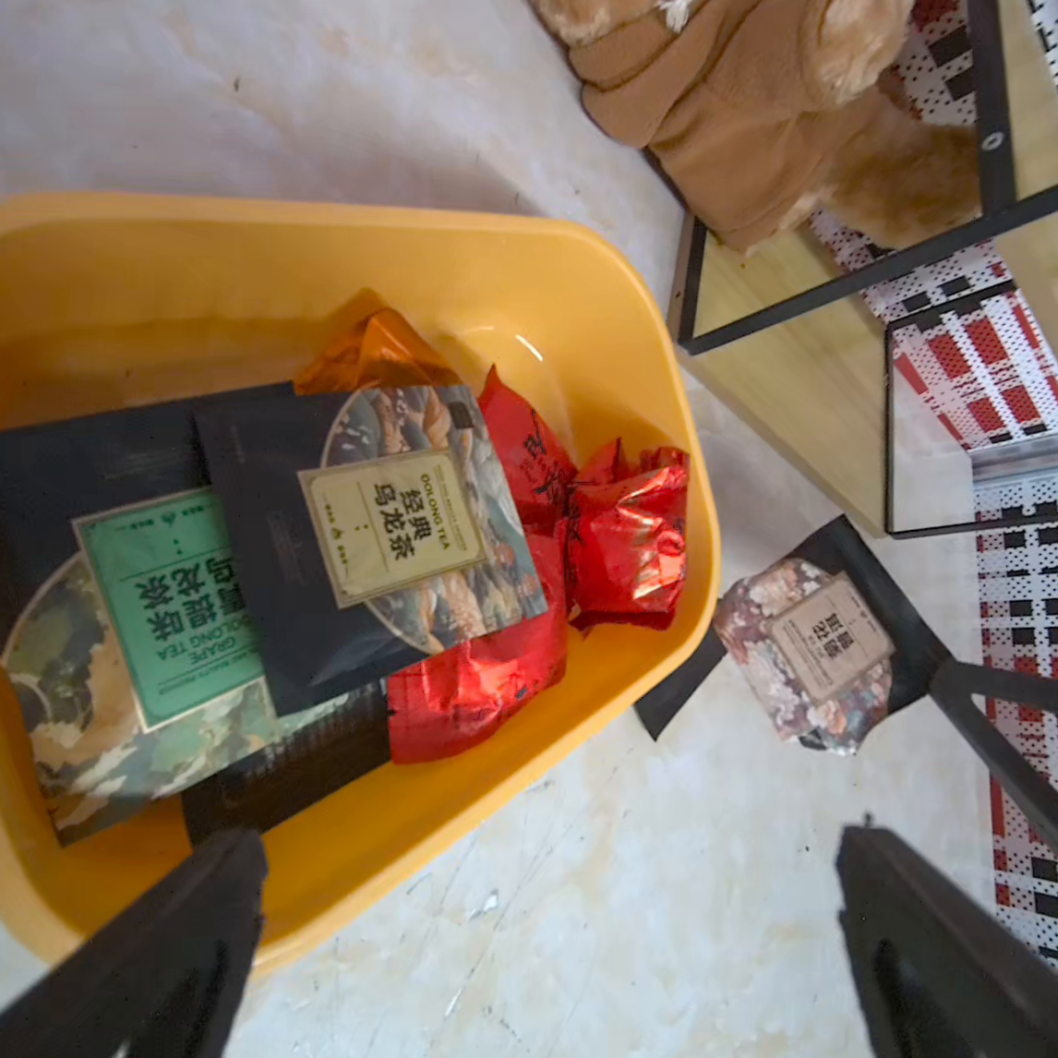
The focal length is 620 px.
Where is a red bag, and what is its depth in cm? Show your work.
Pixel: (461, 691)
Opposite edges: (395, 761), (563, 584)
Span in pixels = sqrt((563 - 395)^2 + (761 - 584)^2) = 244 px
True span ≈ 7.8 cm
Depth = focal length * true span / span in pixels = 620 * 7.8 / 244 = 19.8 cm
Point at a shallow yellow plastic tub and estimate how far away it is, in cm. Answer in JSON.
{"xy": [54, 306], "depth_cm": 15.7}
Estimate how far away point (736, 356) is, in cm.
40.3
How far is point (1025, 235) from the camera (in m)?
0.255
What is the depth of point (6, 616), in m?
0.136
